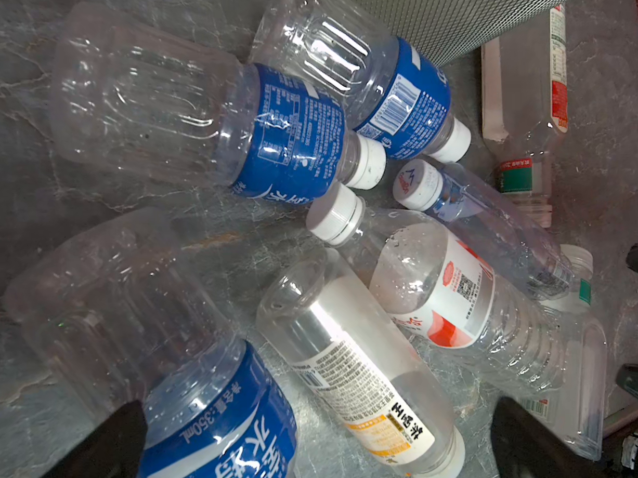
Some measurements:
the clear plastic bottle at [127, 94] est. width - 0.056 m.
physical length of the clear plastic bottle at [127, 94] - 0.158 m.
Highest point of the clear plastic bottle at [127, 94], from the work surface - 0.064 m.
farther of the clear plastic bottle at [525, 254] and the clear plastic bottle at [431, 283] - The clear plastic bottle at [525, 254].
